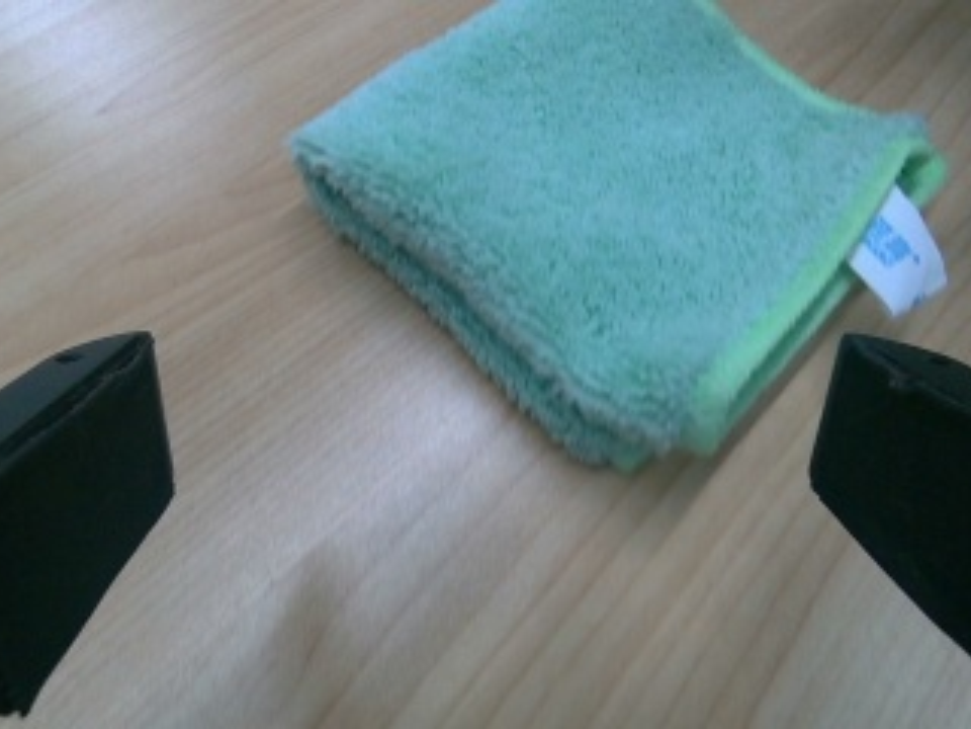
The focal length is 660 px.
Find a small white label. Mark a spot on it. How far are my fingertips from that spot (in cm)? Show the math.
Where the fingertips would meet: at (478, 336), depth ≈ 10.8 cm
Small white label: at (896, 262), depth ≈ 15.0 cm
Forward = object depth - fingertip depth = 15.0 - 10.8 = 4.2 cm
Right of the fingertips ≈ 9.8 cm
Down from the fingertips ≈ -1.9 cm
Total distance = √(forward² + right² + down²) = √(4.2² + 9.8² + (-1.9)²) = 10.8 cm
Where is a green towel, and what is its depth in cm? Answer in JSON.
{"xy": [593, 177], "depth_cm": 16.5}
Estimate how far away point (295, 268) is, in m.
0.177
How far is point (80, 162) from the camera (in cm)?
19.4
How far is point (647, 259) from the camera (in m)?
0.154
